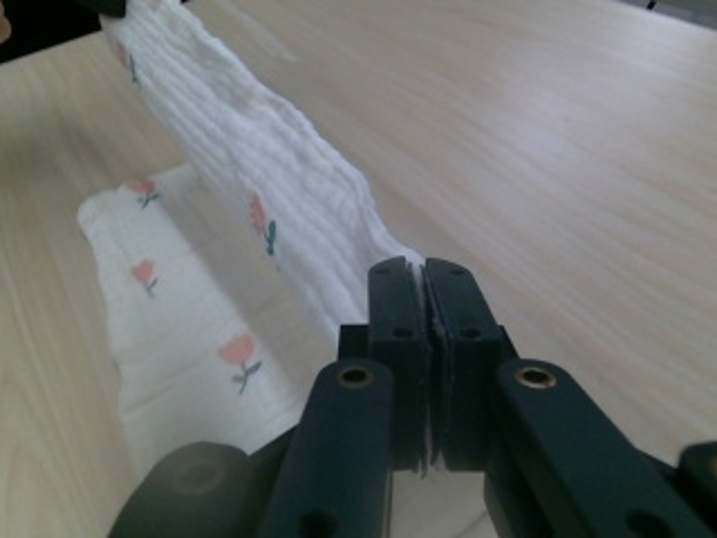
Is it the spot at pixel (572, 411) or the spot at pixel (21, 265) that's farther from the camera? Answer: the spot at pixel (21, 265)
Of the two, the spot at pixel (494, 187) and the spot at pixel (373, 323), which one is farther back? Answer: the spot at pixel (494, 187)
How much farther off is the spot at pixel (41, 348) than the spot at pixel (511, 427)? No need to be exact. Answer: approximately 7 in
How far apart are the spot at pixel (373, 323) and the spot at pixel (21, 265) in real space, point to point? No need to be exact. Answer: approximately 11 in
